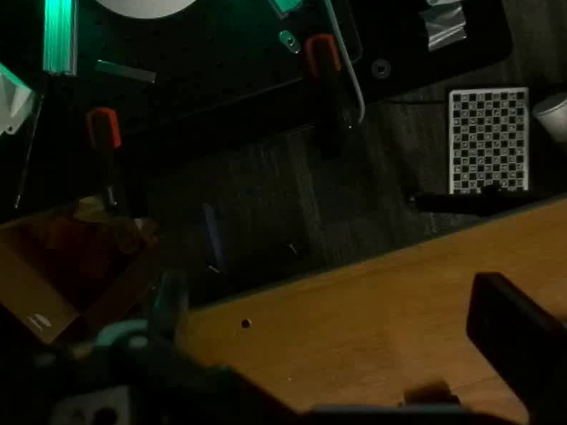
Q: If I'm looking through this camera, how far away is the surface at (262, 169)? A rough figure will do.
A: I'd estimate 5 feet.
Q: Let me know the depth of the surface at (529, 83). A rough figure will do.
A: Close to 5 feet.
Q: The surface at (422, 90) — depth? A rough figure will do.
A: The surface at (422, 90) sits about 5 feet away.
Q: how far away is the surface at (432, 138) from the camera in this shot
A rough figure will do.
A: The depth is 5 feet.
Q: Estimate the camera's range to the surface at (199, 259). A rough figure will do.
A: Somewhere near 5 feet.
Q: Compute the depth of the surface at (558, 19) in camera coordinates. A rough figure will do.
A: I'd say 5 feet.
